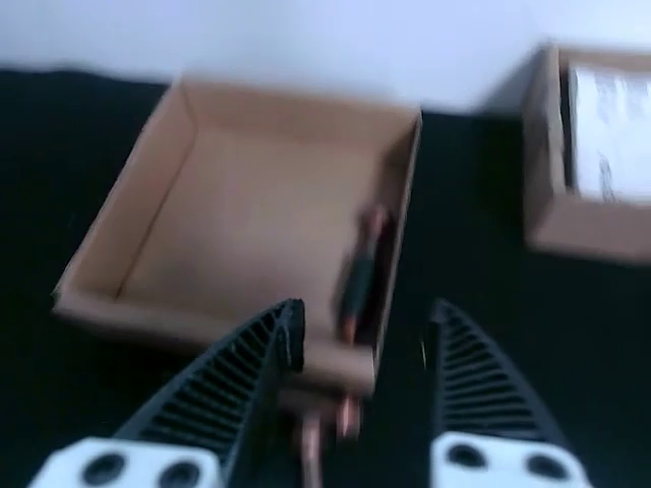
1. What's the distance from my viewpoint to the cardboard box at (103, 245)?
Roughly 0.239 m from the viewpoint.
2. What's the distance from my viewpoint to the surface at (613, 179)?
Roughly 0.230 m from the viewpoint.
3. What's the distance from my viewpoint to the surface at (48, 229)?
Roughly 0.283 m from the viewpoint.
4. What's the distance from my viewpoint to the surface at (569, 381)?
Roughly 0.225 m from the viewpoint.
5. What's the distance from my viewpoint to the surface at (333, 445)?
Roughly 0.217 m from the viewpoint.
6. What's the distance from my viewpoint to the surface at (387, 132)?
Roughly 0.283 m from the viewpoint.
